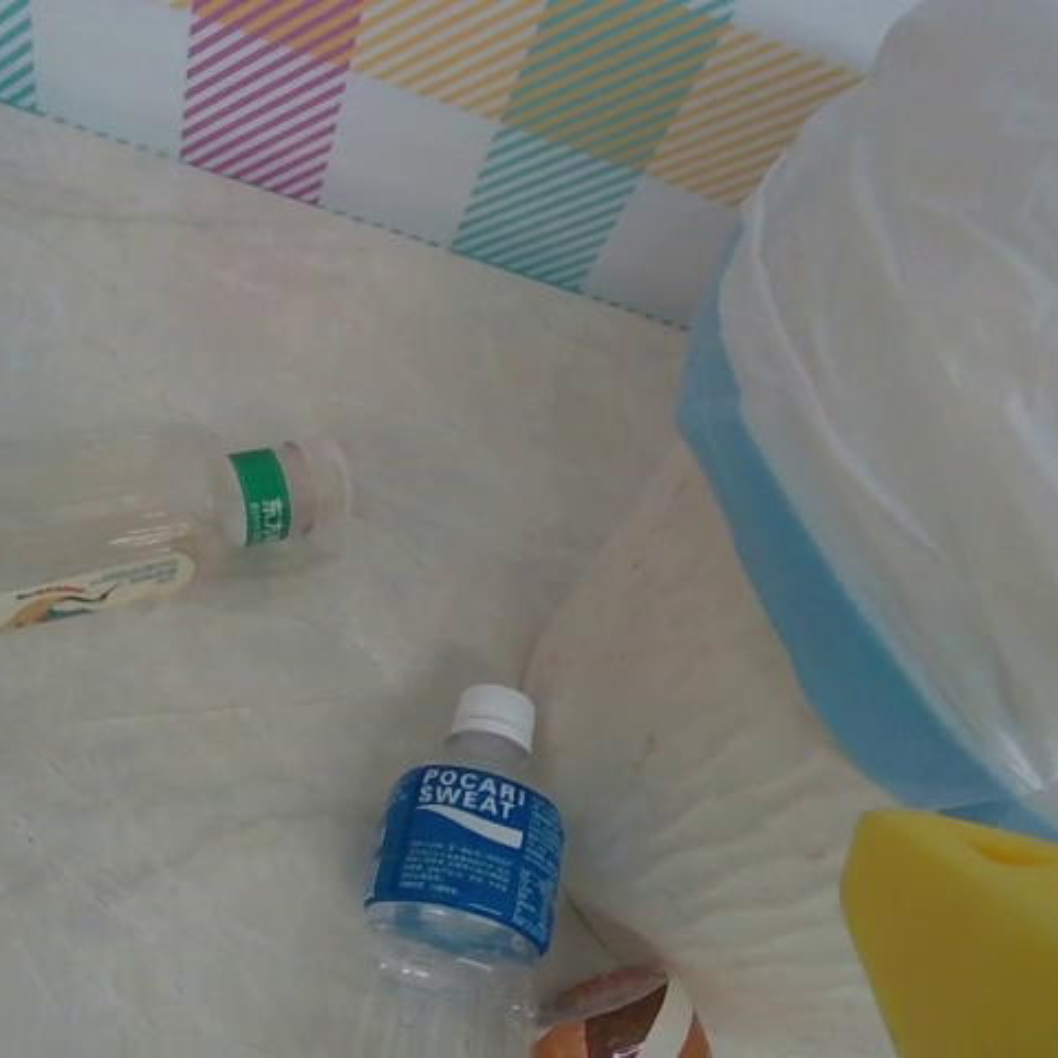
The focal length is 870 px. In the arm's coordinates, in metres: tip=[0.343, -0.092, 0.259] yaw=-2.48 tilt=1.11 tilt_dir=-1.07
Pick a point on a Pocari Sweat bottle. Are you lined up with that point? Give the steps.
Pocari Sweat bottle: at (463, 898)
Going straight down, the gripper lands at: (187, 1055)
Gap right in the picture ≈ 0.074 m
Gap up in the picture ≈ 0.039 m
Picture right, in the arm's axes = (cos(yaw), sin(yaw)) = (cos(-2.48), sin(-2.48)) = (-0.789, -0.614)
Picture up, in the arm's axes = (-sin(yaw), cos(yaw)) = (0.614, -0.789)
Move = gap right × picture right + gap up × picture up = 0.074 × (-0.789, -0.614) + 0.039 × (0.614, -0.789) = (-0.034, -0.076) m
Target = tip + move = (0.343, -0.092) + (-0.034, -0.076) = (0.309, -0.168) m
Distance to move = √((-0.034)² + (-0.076)²) = 0.083 m
Lined up (within 0.02 m)? 0.083 ≥ 0.02, so no
